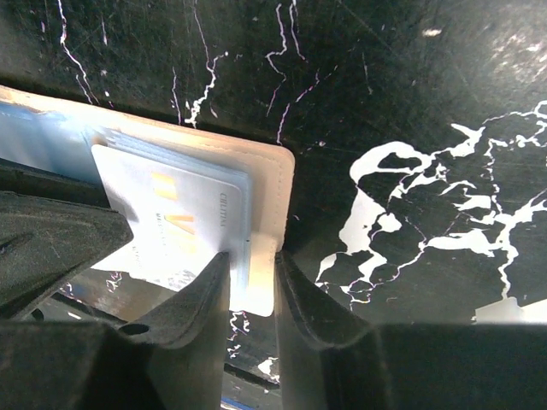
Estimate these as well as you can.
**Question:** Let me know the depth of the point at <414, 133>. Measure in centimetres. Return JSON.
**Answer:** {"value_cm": 9.7}

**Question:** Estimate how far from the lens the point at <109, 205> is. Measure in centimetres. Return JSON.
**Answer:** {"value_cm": 14.8}

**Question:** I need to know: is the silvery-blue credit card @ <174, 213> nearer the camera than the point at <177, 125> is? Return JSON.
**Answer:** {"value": false}

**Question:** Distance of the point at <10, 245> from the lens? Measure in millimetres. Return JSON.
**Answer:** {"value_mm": 113}

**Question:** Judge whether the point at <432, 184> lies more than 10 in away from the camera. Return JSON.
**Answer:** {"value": false}

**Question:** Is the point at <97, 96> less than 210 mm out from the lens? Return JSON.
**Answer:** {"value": true}

